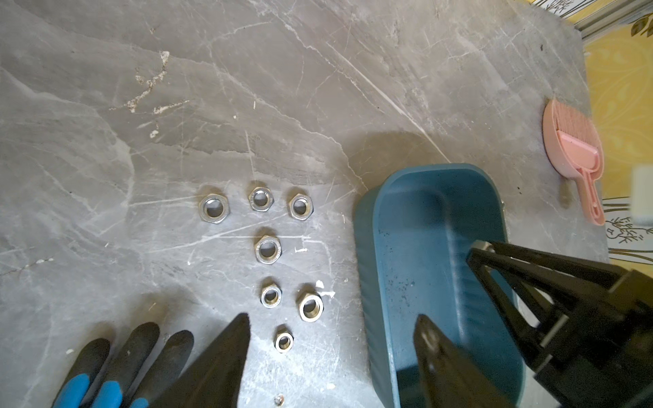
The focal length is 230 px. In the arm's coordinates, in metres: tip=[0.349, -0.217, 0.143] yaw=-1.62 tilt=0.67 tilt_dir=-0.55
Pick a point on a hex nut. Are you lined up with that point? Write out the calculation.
Hex nut: pixel (309, 305)
Where the gripper would land if lowered vertically: (277, 268)
Error right in the picture ≈ 0.033 m
Error up in the picture ≈ -0.035 m
Picture right, in the arm's axes = (cos(yaw), sin(yaw)) = (cos(-1.62), sin(-1.62)) = (-0.049, -0.999)
Picture up, in the arm's axes = (-sin(yaw), cos(yaw)) = (0.999, -0.049)
Move = error right × picture right + error up × picture up = 0.033 × (-0.049, -0.999) + (-0.035) × (0.999, -0.049) = (-0.037, -0.031) m
New position = tip + move = (0.349, -0.217) + (-0.037, -0.031) = (0.312, -0.248) m
Length of the move = √((-0.037)² + (-0.031)²) = 0.048 m
Lined up (within 0.02 m)? 0.048 ≥ 0.02, so no
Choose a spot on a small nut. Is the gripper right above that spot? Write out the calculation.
Small nut: pixel (262, 200)
Where the gripper would land if lowered vertically: (277, 268)
Error right in the picture ≈ -0.017 m
Error up in the picture ≈ 0.063 m
Picture right, in the arm's axes = (cos(yaw), sin(yaw)) = (cos(-1.62), sin(-1.62)) = (-0.049, -0.999)
Picture up, in the arm's axes = (-sin(yaw), cos(yaw)) = (0.999, -0.049)
Move = error right × picture right + error up × picture up = -0.017 × (-0.049, -0.999) + 0.063 × (0.999, -0.049) = (0.064, 0.014) m
New position = tip + move = (0.349, -0.217) + (0.064, 0.014) = (0.413, -0.203) m
Length of the move = √(0.064² + 0.014²) = 0.066 m
Lined up (within 0.02 m)? 0.066 ≥ 0.02, so no
